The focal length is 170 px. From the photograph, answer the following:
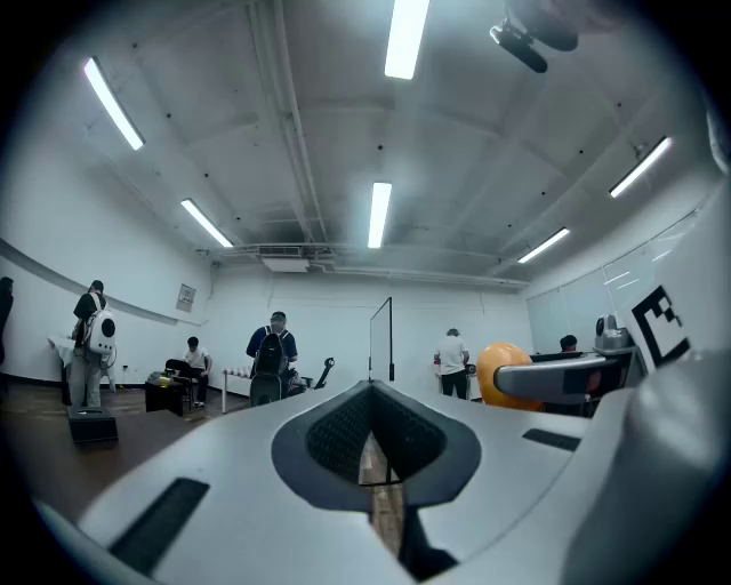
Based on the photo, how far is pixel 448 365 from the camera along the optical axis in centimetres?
271.6

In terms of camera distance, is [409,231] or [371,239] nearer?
[371,239]

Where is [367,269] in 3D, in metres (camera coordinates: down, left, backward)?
(-0.540, 0.050, -3.475)

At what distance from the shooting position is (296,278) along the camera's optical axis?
3.999m

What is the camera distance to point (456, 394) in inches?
105.34

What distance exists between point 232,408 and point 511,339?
269.32 inches

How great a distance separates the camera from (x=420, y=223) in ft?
10.816

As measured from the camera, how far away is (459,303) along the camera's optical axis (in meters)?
4.165

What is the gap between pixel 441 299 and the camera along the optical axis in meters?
4.143

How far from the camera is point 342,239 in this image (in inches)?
149.07

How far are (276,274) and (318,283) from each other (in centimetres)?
109.9

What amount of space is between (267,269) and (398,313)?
11.243 feet

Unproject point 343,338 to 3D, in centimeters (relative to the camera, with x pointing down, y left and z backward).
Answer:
(95.5, 58.2, -370.8)

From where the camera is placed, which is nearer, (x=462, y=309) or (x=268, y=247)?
(x=268, y=247)

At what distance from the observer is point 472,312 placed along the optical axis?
162.61 inches

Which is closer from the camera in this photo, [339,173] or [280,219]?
[339,173]

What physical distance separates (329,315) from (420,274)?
2212 millimetres
